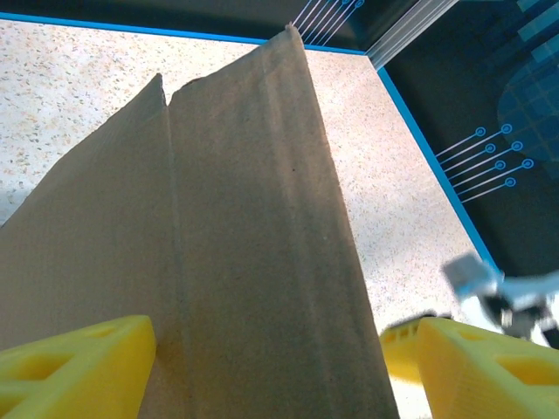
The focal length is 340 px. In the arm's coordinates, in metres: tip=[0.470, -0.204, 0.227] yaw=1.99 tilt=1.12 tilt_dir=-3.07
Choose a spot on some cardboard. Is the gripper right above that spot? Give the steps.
Cardboard: pixel (195, 216)
Spot straight below the gripper: (284, 333)
Offset right in the image ≈ -0.027 m
Offset up in the image ≈ 0.032 m
Image right, in the arm's axes = (cos(yaw), sin(yaw)) = (cos(1.99), sin(1.99)) = (-0.407, 0.913)
Image up, in the arm's axes = (-sin(yaw), cos(yaw)) = (-0.913, -0.407)
Move = offset right * image right + offset up * image up = -0.027 * (-0.407, 0.913) + 0.032 * (-0.913, -0.407) = (-0.018, -0.038) m
Target = tip + move = (0.470, -0.204) + (-0.018, -0.038) = (0.452, -0.242) m
Distance to move = sqrt((-0.018)^2 + (-0.038)^2) = 0.042 m
Lined up (within 0.02 m)? 0.042 >= 0.02, so no
